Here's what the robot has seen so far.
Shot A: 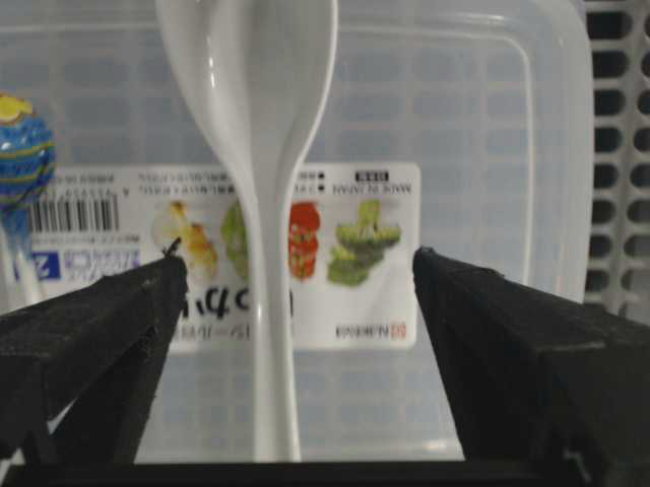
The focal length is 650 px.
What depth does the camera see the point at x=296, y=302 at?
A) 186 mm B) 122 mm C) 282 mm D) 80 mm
A
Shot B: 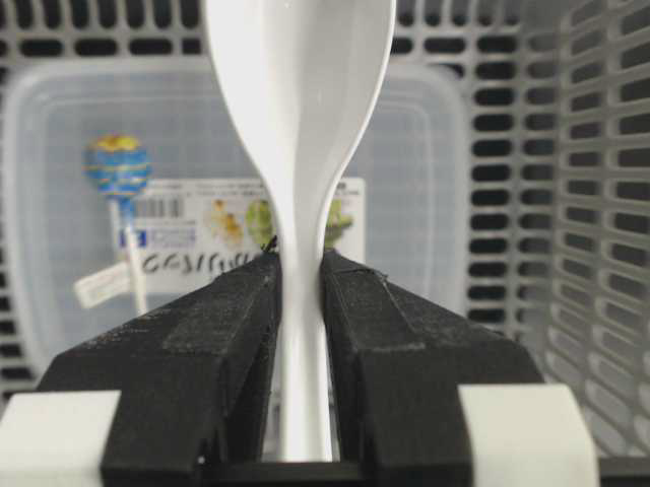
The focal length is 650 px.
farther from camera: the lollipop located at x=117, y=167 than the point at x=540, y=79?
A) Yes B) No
B
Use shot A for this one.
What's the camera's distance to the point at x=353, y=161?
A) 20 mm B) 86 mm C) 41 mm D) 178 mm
D
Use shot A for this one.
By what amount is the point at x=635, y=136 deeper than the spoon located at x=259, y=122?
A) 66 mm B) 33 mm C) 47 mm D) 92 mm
D
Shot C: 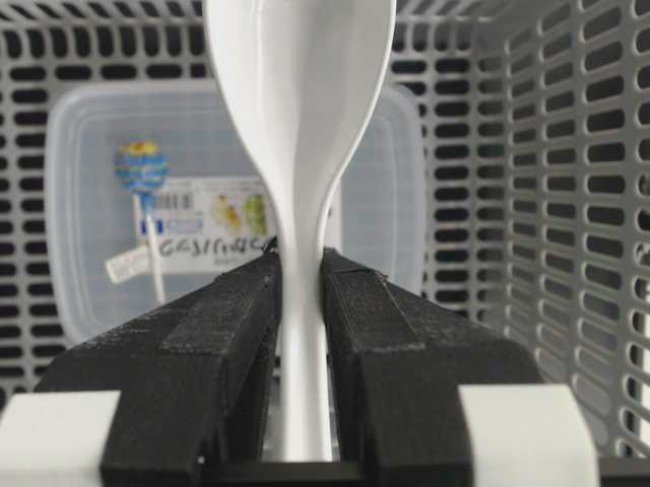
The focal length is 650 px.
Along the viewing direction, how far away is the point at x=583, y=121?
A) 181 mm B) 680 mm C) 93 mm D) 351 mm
D
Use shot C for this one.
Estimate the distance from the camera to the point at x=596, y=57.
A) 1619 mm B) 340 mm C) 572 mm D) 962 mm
B
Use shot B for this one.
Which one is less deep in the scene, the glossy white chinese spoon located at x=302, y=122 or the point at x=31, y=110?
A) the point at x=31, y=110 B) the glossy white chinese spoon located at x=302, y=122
B
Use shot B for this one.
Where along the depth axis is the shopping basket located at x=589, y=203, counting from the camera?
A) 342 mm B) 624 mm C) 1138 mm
A
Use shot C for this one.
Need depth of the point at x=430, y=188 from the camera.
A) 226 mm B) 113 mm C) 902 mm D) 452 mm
D
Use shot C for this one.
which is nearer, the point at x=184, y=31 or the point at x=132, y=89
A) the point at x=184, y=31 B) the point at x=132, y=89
B
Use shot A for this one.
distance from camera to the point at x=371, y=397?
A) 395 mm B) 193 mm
B
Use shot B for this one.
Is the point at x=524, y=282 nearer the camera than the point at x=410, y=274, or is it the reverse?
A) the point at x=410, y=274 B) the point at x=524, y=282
A
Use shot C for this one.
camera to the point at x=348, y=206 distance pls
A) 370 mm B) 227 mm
A
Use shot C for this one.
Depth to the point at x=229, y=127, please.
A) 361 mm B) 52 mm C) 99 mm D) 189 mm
A
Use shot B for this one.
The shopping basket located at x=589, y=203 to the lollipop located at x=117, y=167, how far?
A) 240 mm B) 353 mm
A
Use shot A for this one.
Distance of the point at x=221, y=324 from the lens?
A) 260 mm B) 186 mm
B
